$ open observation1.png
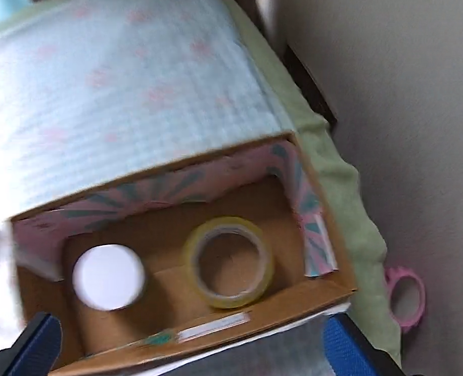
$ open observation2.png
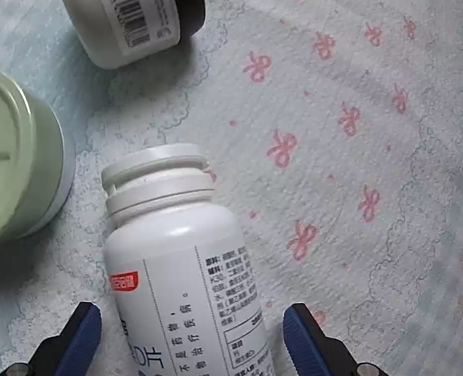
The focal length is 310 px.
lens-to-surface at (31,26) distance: 12.0 centimetres
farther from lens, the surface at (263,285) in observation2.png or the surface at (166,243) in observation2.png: the surface at (263,285) in observation2.png
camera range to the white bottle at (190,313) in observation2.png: 8.1 centimetres
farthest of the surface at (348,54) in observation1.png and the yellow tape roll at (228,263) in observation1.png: the surface at (348,54) in observation1.png
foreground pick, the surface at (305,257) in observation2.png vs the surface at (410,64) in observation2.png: the surface at (305,257) in observation2.png
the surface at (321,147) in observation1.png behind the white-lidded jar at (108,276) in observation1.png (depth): 14.3 centimetres
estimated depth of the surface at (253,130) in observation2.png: 13.1 centimetres
